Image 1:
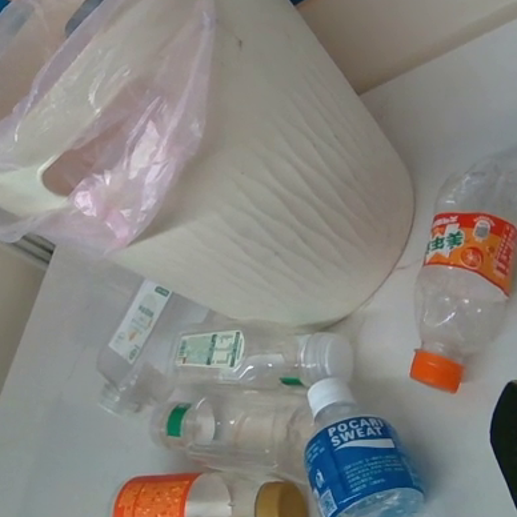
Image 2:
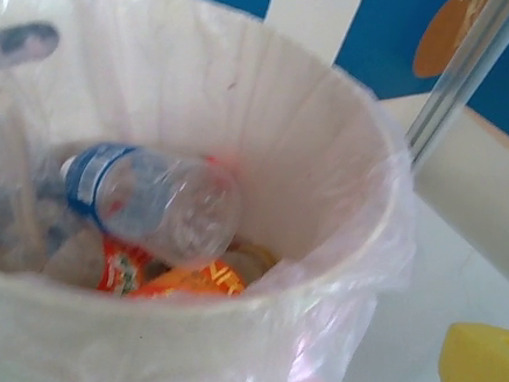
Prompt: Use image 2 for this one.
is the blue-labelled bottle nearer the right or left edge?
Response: left

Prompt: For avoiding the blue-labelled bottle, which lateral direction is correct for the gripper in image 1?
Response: left

